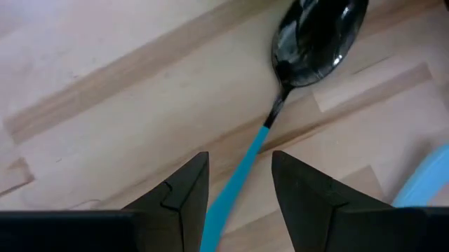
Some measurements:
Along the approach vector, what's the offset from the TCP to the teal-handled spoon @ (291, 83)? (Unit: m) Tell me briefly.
0.050 m or so.
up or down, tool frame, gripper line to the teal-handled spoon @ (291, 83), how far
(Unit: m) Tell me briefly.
0.030 m up.
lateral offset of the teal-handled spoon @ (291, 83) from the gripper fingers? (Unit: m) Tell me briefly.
For the teal-handled spoon @ (291, 83): 0.033 m to the right.
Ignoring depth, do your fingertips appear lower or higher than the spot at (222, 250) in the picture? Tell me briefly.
The fingertips are higher in the picture.
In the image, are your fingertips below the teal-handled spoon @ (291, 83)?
Yes.
